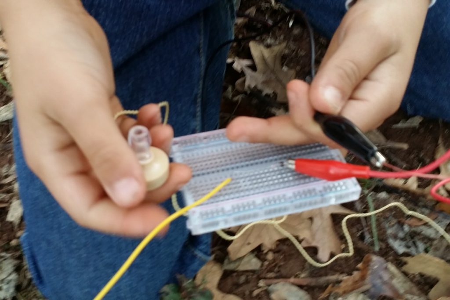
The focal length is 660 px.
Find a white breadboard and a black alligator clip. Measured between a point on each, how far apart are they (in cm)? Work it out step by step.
White breadboard: pixel (253, 181), depth ≈ 29.7 cm
Black alligator clip: pixel (350, 137), depth ≈ 26.9 cm
Offset across the image ≈ 4.3 cm
Depth offset = 29.7 − 26.9 = 2.8 cm
Total distance = √(offset across the image² + depth offset²) = √(4.3² + 2.8²) = 5.1 cm
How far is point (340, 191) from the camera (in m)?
0.292
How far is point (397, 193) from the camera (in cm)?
41.0
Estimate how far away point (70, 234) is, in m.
0.348
